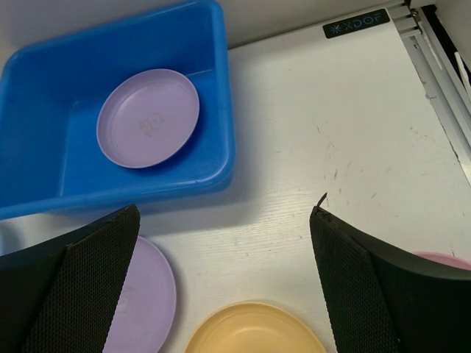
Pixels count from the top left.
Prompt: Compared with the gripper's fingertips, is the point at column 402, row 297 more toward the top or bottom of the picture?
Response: Bottom

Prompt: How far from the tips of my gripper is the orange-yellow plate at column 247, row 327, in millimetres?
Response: About 298 millimetres

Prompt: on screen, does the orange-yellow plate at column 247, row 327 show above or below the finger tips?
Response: Below

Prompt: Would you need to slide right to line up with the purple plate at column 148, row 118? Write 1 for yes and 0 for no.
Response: 0

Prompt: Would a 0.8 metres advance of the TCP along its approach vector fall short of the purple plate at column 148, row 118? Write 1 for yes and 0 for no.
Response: 0

